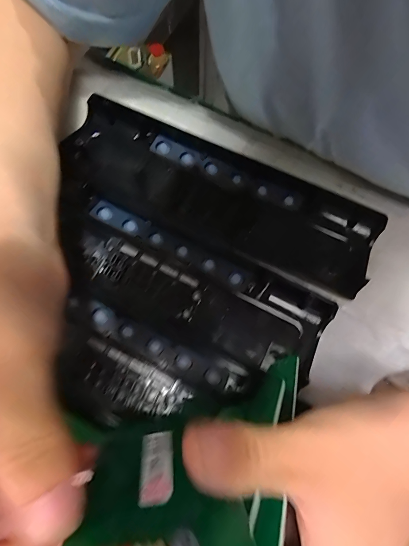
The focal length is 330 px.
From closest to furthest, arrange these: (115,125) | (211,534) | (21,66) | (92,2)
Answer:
1. (211,534)
2. (21,66)
3. (92,2)
4. (115,125)

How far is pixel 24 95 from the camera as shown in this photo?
0.618 ft

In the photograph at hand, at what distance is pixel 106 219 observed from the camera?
249 millimetres

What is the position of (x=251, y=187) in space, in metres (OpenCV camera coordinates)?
(0.037, -0.067, 0.260)

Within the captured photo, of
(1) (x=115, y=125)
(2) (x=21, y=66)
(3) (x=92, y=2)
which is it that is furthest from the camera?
(1) (x=115, y=125)

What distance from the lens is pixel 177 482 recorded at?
12.0 cm

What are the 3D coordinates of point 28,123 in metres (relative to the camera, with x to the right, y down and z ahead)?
(-0.095, -0.080, 0.178)

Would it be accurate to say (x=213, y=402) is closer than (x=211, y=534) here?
No

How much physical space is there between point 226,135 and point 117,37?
0.380 ft

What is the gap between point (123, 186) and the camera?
261 millimetres

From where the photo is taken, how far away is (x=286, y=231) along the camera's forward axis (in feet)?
0.84

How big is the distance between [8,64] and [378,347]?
293 mm

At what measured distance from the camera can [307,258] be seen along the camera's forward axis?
0.25 metres

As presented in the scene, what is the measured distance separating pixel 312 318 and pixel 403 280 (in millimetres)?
76

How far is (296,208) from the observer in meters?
0.25

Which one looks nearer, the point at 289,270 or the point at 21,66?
the point at 21,66

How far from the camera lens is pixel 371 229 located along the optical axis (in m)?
0.24

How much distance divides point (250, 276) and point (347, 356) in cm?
8.7

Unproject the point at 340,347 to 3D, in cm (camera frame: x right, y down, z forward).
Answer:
(9.5, 5.2, 23.2)

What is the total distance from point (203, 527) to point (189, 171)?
229 mm

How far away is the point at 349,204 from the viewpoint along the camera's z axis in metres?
0.25

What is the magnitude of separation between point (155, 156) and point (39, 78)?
0.09 m
